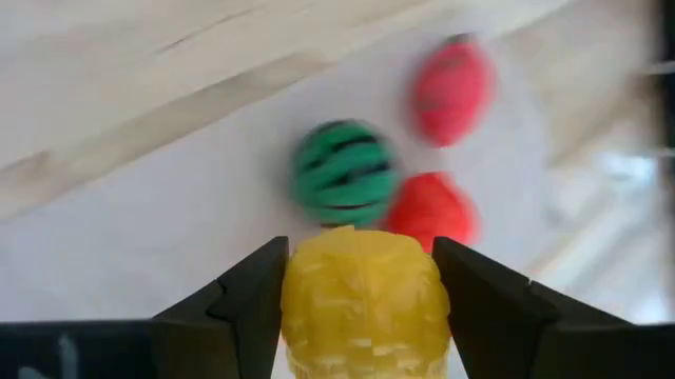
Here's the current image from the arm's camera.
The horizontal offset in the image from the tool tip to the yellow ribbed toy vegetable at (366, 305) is 3 millimetres to the left.
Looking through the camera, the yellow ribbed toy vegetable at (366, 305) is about 79 millimetres away.
